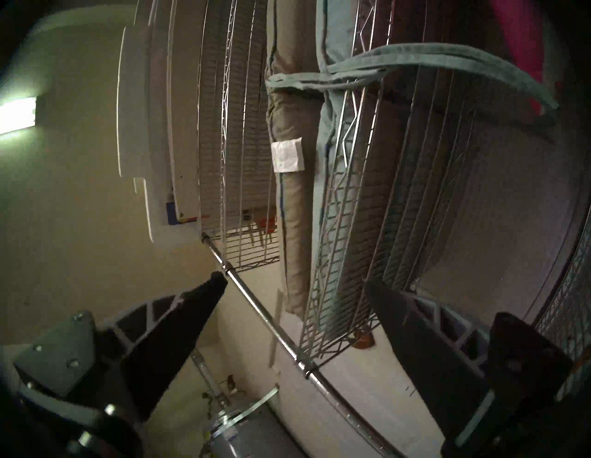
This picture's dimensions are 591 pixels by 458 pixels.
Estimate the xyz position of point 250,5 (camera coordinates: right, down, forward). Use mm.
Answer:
(-104, -520, 438)

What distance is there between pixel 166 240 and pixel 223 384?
7.599 feet

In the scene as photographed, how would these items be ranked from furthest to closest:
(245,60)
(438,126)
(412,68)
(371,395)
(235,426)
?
(235,426), (371,395), (245,60), (438,126), (412,68)

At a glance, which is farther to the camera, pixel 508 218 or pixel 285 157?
pixel 508 218

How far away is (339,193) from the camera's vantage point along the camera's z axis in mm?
291

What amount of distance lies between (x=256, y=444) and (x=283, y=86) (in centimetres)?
222.8

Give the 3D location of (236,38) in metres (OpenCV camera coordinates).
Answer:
(-0.133, -0.432, 0.455)

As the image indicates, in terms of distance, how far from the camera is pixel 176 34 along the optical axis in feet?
1.806

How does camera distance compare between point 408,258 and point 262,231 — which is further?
point 262,231

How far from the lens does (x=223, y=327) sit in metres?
2.650

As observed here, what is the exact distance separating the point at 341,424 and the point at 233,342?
1588mm

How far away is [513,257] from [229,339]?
2727 mm

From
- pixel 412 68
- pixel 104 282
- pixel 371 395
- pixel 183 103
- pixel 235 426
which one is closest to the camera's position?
pixel 412 68

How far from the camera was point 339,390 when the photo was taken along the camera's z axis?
1163 mm

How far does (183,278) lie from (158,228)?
1.761 meters

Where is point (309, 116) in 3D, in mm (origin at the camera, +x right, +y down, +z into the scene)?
(26, -193, 382)

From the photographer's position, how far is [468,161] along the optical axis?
1.996 feet

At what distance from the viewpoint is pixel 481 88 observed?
0.520 m

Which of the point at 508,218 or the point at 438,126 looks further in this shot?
the point at 508,218

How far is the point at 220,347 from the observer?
2.844 m

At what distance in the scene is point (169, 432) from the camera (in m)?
1.793

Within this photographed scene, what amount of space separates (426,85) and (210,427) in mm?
2497

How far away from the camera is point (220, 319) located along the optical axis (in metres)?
2.682
